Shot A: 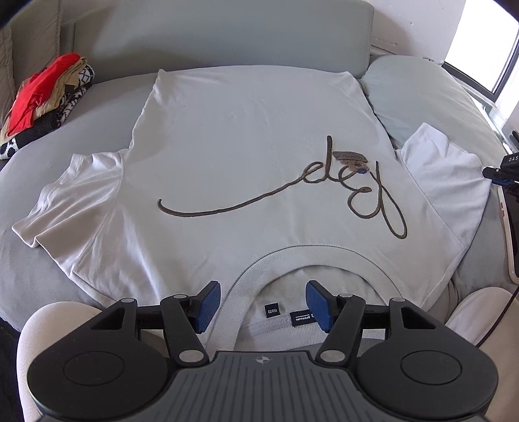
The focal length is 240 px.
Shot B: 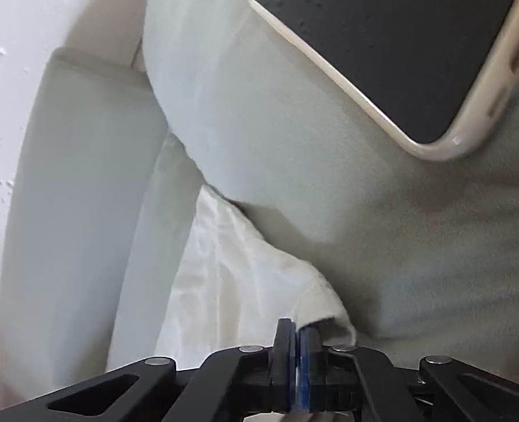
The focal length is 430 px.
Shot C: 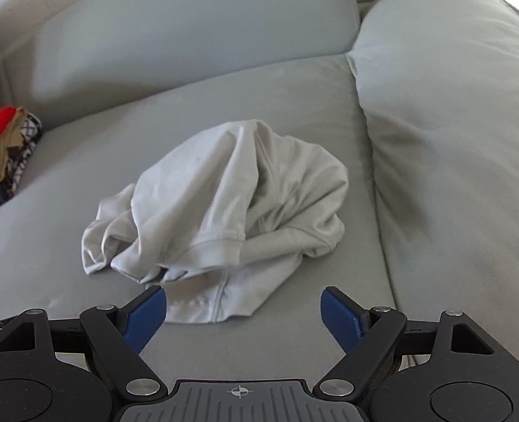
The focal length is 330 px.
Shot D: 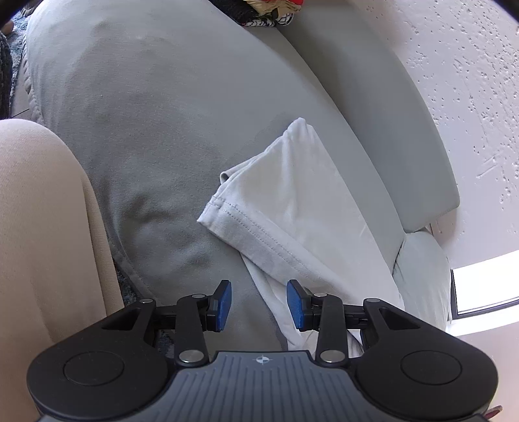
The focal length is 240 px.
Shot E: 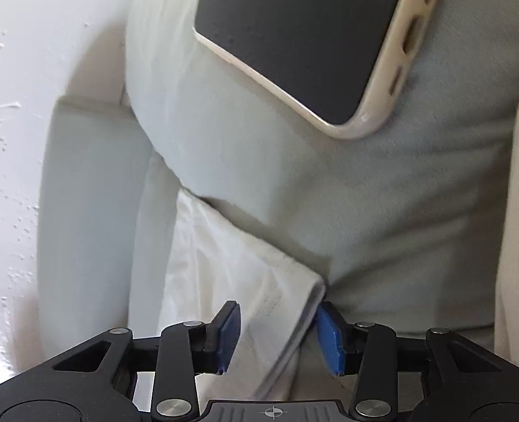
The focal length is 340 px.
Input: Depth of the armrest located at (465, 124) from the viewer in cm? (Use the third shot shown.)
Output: The armrest located at (465, 124) sits about 28.2 centimeters away.
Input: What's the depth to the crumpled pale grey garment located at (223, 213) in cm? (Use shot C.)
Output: 25.6 centimeters or so.
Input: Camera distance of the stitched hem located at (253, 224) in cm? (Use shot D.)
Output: It's about 18.6 centimeters away.
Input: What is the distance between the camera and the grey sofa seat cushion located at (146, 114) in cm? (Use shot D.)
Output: 15.1 centimeters from the camera.
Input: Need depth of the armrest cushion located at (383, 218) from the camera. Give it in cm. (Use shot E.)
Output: Maybe 11.9 centimeters.
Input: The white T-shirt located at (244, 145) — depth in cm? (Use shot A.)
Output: 29.6 centimeters, roughly.
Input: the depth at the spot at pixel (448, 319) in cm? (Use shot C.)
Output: It's about 8.3 centimeters away.
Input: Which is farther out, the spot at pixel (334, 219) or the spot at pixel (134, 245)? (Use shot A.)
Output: Farther: the spot at pixel (334, 219)
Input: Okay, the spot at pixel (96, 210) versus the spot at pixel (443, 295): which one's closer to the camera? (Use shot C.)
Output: The spot at pixel (443, 295) is closest.
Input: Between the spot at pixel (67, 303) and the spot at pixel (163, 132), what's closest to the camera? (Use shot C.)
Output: I'd say the spot at pixel (67, 303).
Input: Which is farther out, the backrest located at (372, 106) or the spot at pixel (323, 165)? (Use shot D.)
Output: The backrest located at (372, 106).
